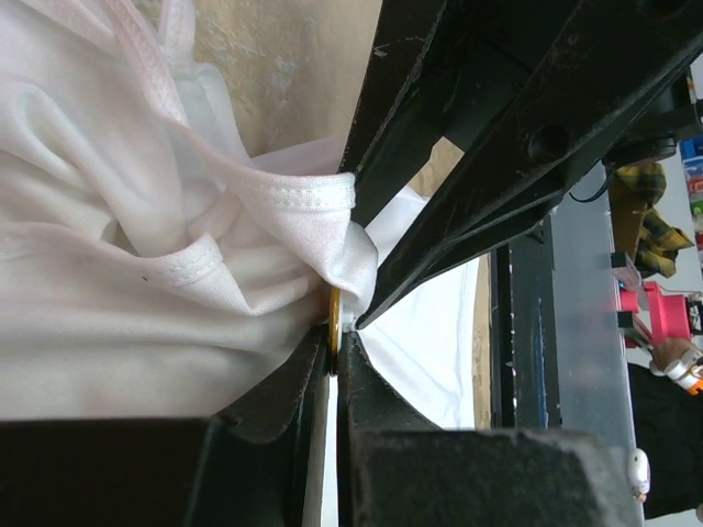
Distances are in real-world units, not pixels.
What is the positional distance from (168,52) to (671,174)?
2.71 m

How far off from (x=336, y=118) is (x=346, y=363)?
0.15 m

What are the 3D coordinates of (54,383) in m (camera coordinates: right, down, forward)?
(-0.074, 0.028, 0.103)

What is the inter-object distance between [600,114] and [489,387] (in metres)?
0.27

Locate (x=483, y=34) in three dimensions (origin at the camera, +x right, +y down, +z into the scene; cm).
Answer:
(3.6, -6.7, 12.1)

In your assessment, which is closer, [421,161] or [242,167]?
[242,167]

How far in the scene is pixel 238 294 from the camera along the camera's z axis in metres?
0.12

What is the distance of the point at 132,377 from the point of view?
0.380ft

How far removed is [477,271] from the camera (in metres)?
0.31

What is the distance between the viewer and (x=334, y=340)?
0.12 meters

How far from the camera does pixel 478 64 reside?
0.429ft

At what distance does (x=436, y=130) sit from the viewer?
15.6cm

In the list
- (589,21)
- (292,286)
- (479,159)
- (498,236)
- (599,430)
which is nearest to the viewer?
(589,21)

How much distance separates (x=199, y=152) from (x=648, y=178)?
1.29m

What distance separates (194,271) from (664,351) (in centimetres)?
108.9

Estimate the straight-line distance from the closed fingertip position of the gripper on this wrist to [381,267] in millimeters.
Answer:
35

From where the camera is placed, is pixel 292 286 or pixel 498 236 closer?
pixel 292 286

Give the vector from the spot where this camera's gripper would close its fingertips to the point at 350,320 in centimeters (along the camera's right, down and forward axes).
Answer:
(0.6, -0.9, -2.0)

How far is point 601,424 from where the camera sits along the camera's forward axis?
0.55 meters

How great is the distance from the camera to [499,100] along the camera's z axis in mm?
136

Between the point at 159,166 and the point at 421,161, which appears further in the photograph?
the point at 421,161

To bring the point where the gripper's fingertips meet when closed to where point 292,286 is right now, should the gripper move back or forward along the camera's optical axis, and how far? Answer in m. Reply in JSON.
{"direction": "back", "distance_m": 0.025}

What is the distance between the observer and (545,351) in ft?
1.34

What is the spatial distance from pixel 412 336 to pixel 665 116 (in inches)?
11.23

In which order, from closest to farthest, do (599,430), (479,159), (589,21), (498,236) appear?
(589,21)
(479,159)
(498,236)
(599,430)

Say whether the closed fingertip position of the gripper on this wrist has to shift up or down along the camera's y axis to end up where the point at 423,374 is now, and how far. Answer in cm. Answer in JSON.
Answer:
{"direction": "down", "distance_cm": 3.6}

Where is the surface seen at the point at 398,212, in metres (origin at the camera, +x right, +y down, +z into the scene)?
(0.022, -0.030, 0.236)
